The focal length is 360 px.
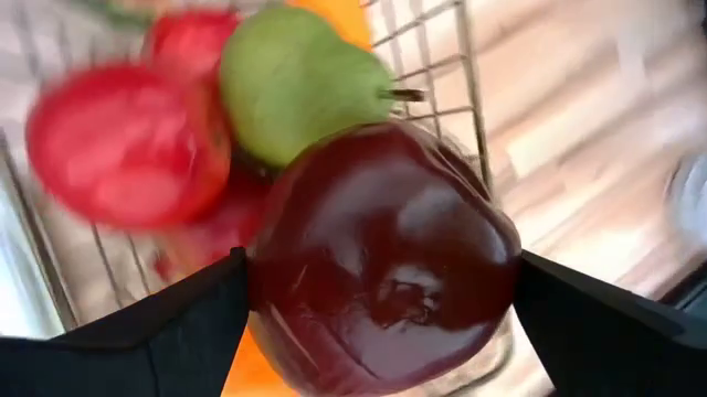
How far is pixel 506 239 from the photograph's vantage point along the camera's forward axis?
8.9cm

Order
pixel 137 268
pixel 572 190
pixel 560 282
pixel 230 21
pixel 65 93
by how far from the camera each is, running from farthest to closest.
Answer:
pixel 572 190, pixel 137 268, pixel 230 21, pixel 65 93, pixel 560 282

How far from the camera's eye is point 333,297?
0.08 metres

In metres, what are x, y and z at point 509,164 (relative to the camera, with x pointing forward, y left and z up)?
(0.373, -0.165, 0.037)

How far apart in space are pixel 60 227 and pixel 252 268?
0.25 m

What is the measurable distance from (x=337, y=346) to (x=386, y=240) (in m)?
0.03

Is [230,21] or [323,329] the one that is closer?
[323,329]

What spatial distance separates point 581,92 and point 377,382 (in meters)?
0.42

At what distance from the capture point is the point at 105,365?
0.05 m

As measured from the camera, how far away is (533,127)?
375 mm

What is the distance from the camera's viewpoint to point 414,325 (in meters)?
0.08

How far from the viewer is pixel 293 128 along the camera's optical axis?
0.549 feet

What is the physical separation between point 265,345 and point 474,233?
2.45 inches

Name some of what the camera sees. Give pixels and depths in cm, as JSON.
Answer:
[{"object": "green pear", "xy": [294, 82], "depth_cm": 16.0}, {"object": "dark red glossy apple", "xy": [380, 270], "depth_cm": 8.0}]

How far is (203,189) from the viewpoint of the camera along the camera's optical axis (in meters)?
0.16

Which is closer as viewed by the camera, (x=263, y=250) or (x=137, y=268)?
(x=263, y=250)

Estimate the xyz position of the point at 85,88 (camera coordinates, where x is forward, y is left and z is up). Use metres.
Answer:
(0.143, 0.108, 0.045)

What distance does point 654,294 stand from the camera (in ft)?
1.50
